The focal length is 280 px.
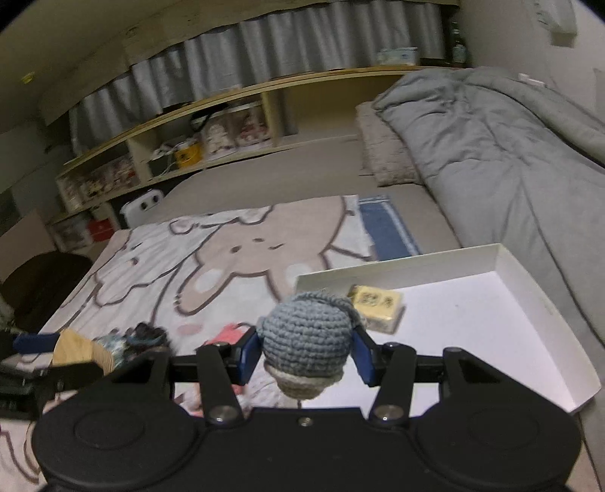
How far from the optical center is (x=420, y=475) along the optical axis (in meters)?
0.037

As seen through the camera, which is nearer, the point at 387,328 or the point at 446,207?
the point at 387,328

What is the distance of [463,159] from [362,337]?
56.7 cm

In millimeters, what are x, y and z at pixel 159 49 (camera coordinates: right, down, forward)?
(-789, -1128, 998)

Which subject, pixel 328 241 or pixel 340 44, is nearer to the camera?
pixel 328 241

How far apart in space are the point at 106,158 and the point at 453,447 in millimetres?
1832

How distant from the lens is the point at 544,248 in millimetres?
286

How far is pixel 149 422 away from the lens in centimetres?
4.6

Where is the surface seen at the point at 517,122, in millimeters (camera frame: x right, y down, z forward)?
(499, -337, 469)

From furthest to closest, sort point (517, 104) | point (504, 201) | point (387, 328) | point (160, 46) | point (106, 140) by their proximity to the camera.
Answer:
point (106, 140) > point (160, 46) > point (517, 104) > point (504, 201) > point (387, 328)

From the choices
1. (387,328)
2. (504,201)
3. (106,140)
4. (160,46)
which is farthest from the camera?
(106,140)

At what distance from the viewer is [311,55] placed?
1090 mm

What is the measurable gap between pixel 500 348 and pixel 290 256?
0.371m

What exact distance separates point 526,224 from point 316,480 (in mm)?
445

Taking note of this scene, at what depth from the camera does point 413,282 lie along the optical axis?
382 mm

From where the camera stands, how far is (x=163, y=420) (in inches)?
1.89

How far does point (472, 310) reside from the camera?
32.4 centimetres

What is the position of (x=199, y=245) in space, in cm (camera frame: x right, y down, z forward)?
(-24.4, -4.0, 59.5)

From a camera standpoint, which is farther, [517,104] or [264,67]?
[264,67]

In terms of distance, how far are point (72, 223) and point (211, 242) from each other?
1527mm

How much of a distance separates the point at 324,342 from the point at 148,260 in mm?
608

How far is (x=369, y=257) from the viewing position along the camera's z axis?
0.448m

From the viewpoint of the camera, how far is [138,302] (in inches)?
18.23
